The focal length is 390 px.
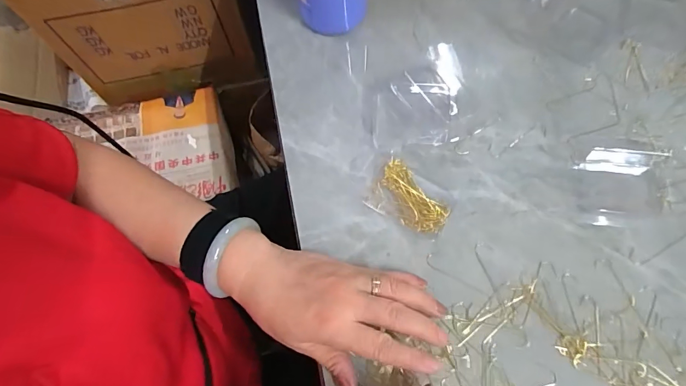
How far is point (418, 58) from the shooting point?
15.92 inches

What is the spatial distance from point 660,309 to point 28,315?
0.441m

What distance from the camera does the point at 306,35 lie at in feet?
1.429

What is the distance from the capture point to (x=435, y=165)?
1.206ft

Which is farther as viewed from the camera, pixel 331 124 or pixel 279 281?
pixel 331 124

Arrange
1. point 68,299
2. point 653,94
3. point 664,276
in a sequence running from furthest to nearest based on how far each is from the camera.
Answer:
point 653,94, point 664,276, point 68,299

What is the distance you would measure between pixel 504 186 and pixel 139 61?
670 mm

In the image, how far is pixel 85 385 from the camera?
0.215 metres

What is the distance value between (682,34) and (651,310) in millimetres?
304

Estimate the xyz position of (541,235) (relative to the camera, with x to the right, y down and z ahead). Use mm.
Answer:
(175, 37, 341)

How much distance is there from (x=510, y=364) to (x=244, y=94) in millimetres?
711

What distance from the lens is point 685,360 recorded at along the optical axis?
0.989 feet

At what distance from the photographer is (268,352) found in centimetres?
45.3

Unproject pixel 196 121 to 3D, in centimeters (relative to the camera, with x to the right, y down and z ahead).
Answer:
(-27.3, -13.4, 72.0)

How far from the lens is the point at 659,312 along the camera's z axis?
0.315 meters

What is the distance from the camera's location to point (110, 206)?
0.309m

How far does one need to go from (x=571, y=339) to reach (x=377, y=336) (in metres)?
0.161

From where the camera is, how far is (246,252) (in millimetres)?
302

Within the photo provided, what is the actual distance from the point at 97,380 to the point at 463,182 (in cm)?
31.0

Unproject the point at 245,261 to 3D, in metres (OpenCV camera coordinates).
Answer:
(-0.075, 0.052, 0.298)

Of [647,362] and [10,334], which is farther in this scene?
[647,362]

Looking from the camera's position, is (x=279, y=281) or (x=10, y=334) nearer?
(x=10, y=334)

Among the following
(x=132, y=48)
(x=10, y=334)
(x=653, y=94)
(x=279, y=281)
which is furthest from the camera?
(x=132, y=48)
